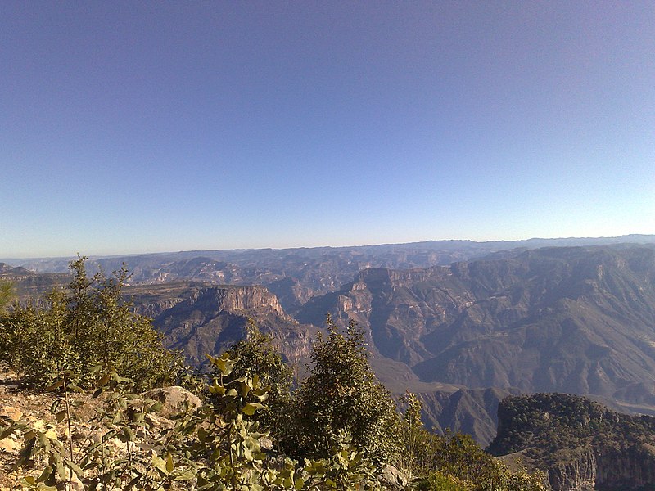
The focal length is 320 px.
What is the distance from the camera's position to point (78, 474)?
2391 mm

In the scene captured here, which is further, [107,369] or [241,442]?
[107,369]

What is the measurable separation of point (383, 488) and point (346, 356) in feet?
37.7

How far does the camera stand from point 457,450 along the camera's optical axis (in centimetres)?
3903

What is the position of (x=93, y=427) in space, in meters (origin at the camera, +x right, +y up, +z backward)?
(-2.02, -1.57, -2.75)

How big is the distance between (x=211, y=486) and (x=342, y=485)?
1471 millimetres

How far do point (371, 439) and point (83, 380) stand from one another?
12.7 metres

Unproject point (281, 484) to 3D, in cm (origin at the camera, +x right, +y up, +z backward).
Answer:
(-45, -231, -308)

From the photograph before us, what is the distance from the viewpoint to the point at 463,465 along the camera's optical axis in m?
43.7

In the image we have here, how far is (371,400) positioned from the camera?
14.9 metres

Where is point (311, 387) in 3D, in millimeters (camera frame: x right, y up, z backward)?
(-796, -7085, -15883)

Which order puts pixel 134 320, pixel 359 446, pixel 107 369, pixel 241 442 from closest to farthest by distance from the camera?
pixel 241 442 < pixel 107 369 < pixel 359 446 < pixel 134 320

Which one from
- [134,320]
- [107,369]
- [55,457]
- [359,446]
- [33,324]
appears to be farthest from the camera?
[134,320]

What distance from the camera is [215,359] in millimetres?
2740

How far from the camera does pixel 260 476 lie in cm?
340

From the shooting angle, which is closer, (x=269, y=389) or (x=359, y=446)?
(x=269, y=389)

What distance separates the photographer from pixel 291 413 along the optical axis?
1577 centimetres

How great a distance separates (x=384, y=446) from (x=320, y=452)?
297cm

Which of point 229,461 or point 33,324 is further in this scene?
point 33,324

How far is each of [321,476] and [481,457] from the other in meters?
53.7

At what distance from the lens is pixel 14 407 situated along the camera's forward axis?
432 inches

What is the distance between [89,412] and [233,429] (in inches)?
496

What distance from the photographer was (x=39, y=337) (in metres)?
14.1
